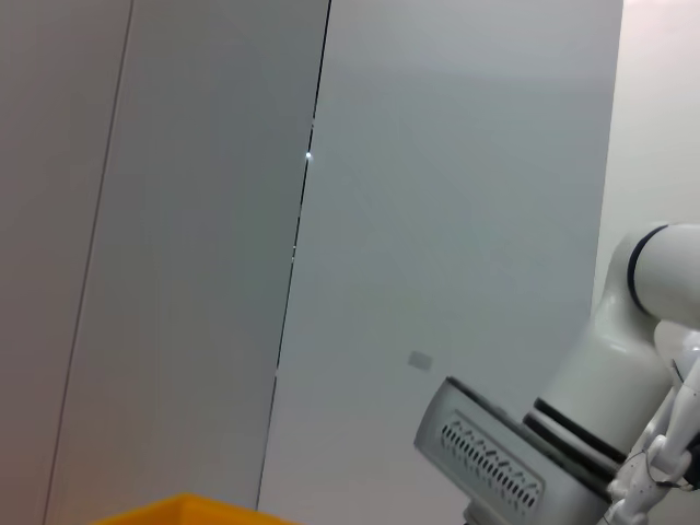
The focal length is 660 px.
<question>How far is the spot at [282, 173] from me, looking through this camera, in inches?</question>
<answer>34 inches.</answer>
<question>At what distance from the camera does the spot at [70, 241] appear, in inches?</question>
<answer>That's 21 inches.</answer>
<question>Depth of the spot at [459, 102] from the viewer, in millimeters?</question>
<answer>Somewhere near 884 millimeters.</answer>
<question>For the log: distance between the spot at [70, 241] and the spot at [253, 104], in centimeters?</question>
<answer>I'd say 32 centimeters.</answer>
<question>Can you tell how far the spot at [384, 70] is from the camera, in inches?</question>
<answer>The spot at [384, 70] sits about 36 inches away.</answer>
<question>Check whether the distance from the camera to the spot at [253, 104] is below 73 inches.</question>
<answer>yes</answer>
